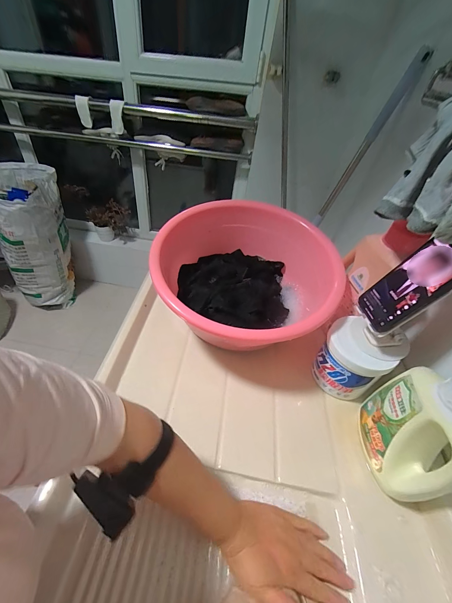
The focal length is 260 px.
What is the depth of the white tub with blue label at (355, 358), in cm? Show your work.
Endpoints: (364, 318), (328, 394)
Actual size: about 15.8 cm
Apparent size = sqrt((364 - 328)^2 + (394 - 318)^2) = 84 px
Depth = focal length * actual size / apparent size = 260 * 15.8 / 84 = 48.9 cm
